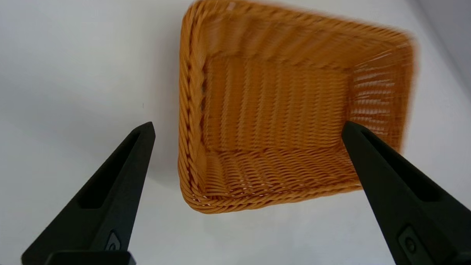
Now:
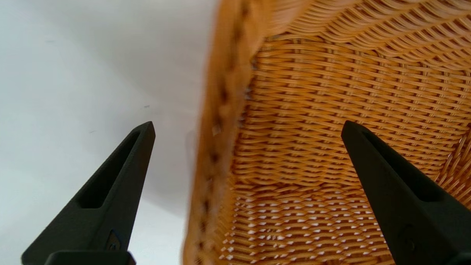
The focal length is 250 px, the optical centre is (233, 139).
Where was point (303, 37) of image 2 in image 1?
[230, 54]
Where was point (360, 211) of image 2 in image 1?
[293, 164]
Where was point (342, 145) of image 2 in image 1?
[270, 121]
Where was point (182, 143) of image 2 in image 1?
[165, 129]
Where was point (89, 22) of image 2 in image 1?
[106, 56]
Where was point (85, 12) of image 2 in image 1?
[104, 51]
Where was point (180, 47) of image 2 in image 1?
[158, 67]
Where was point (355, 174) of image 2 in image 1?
[286, 142]
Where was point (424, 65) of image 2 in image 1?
[304, 66]
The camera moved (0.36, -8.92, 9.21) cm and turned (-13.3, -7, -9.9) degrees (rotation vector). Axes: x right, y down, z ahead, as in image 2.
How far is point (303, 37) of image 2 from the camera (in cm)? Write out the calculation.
Same point in image 1: (230, 54)
Lens distortion: small
Corrected for the turn = (230, 54) rotated by (13.3, 7, 9.9) degrees = (284, -15)
Disparity in y = -15 − 37 = -52 px
Pixels from centre = -15 − 139 = -154 px
Depth = (focal length × move down − pixels from centre × move ahead) / disparity = (250 × (-8.92) − (-154) × 9.21) / (-52) = (-2230 − (-1418.34)) / (-52) = -811.66 / (-52) = 15.6 cm
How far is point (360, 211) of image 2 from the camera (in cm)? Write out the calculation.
Same point in image 1: (293, 164)
Lens distortion: small
Corrected for the turn = (293, 164) rotated by (13.3, 7, 9.9) degrees = (326, 119)
Disparity in y = 119 − 211 = -92 px
Pixels from centre = 119 − 139 = -20 px
Depth = (focal length × move down − pixels from centre × move ahead) / disparity = (250 × (-8.92) − (-20) × 9.21) / (-92) = (-2230 − (-184.2)) / (-92) = -2045.8 / (-92) = 22.2 cm
